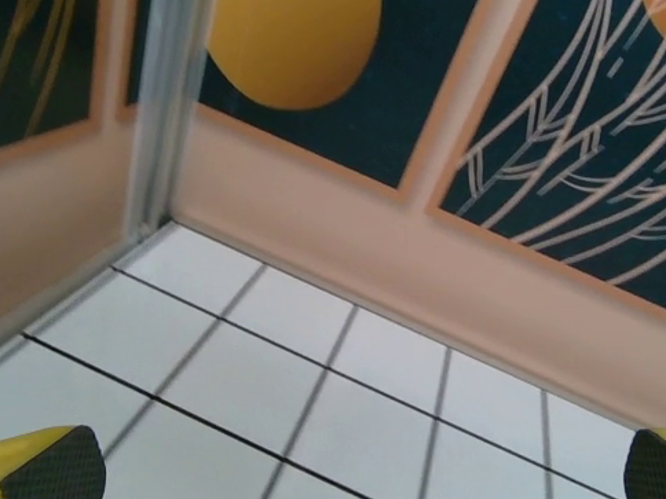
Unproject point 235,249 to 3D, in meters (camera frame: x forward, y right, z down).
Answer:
(0.556, -0.098, 0.000)

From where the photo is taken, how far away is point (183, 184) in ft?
1.906

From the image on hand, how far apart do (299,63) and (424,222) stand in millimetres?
186

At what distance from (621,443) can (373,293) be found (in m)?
0.272

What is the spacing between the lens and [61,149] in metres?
0.430

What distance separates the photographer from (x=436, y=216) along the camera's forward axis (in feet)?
1.692

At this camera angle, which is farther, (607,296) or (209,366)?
(607,296)

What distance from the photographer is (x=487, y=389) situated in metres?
0.494

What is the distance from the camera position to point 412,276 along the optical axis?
55.0 cm

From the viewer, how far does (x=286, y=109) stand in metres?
0.514

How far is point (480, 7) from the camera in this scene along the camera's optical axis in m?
0.428

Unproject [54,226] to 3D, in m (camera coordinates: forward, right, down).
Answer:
(0.445, -0.223, -0.019)

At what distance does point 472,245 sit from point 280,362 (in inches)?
8.42

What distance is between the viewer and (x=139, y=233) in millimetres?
543

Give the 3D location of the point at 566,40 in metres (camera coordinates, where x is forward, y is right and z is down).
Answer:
(0.419, 0.183, -0.164)

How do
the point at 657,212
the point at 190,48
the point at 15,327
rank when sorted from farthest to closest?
the point at 190,48, the point at 657,212, the point at 15,327

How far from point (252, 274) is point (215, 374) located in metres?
0.135

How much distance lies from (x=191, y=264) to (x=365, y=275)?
17.3 centimetres

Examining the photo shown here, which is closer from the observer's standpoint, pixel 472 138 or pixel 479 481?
pixel 479 481

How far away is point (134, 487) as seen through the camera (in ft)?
1.069

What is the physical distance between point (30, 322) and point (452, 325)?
0.375m

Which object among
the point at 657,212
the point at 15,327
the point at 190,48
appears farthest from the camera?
the point at 190,48

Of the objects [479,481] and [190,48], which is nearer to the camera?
[479,481]
